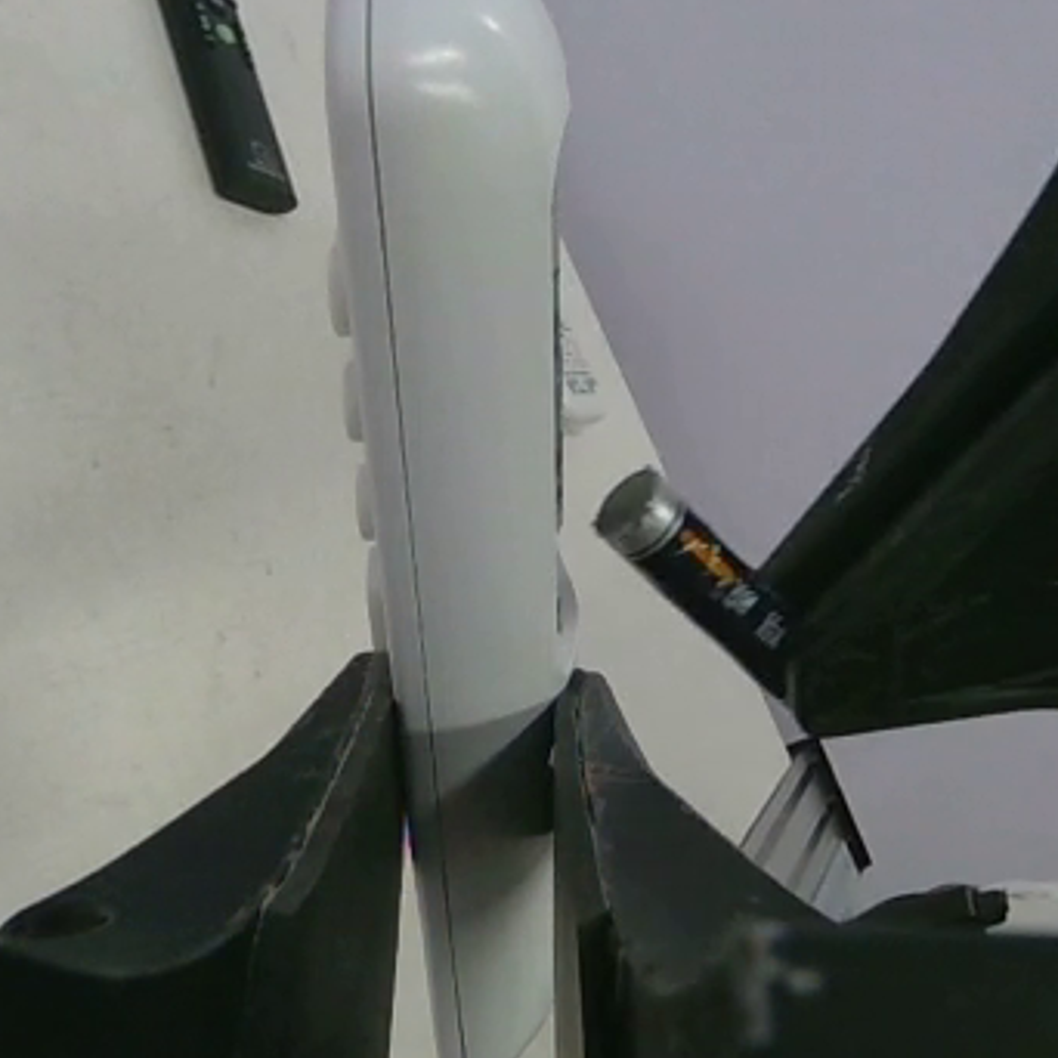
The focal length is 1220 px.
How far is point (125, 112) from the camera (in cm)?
43.1
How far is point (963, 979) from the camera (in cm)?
3.3
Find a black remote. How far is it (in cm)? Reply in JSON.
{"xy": [211, 29], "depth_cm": 47.3}
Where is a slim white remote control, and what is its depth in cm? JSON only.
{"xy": [447, 388], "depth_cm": 10.5}
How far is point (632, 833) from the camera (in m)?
0.092
